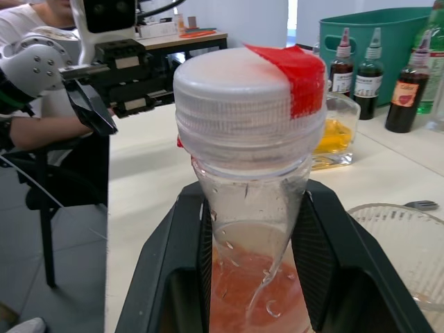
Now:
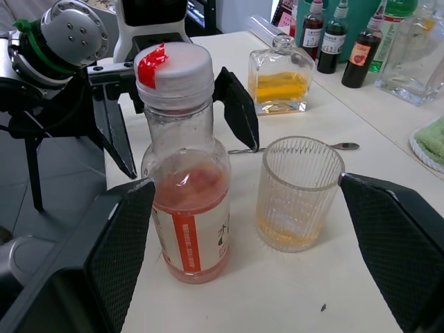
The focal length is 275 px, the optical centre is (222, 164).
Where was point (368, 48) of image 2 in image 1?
[415, 86]
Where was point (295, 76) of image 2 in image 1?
[334, 124]
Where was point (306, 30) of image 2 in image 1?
[335, 75]
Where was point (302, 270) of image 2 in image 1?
out of view
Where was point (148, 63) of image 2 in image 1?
moved
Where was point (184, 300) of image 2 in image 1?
out of view
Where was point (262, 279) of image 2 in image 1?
out of view
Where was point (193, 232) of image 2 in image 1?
out of view
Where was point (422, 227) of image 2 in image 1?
on the gripper
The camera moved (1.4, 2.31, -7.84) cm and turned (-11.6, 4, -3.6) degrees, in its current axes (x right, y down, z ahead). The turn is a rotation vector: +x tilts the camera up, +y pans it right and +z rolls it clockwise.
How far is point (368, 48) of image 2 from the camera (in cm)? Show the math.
In image 1: (415, 86)
Lens distortion: small
Corrected for the turn = (415, 86) rotated by (11.6, -4, 3.6) degrees = (407, 39)
Shift in x = 407 - 368 = 39 px
Pixels from centre = 407 - 222 = 185 px
Depth = (focal length * move right - pixels from centre * move ahead) / shift = (275 * 1.4 - 185 * (-7.84)) / 39 = (385 - (-1450.4)) / 39 = 1835.4 / 39 = 47.1 cm
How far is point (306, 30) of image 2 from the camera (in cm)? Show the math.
In image 1: (335, 75)
Lens distortion: small
Corrected for the turn = (335, 75) rotated by (11.6, -4, 3.6) degrees = (329, 19)
Shift in x = 329 - 306 = 23 px
Pixels from centre = 329 - 222 = 107 px
Depth = (focal length * move right - pixels from centre * move ahead) / shift = (275 * 1.4 - 107 * (-7.84)) / 23 = (385 - (-838.88)) / 23 = 1223.88 / 23 = 53.2 cm
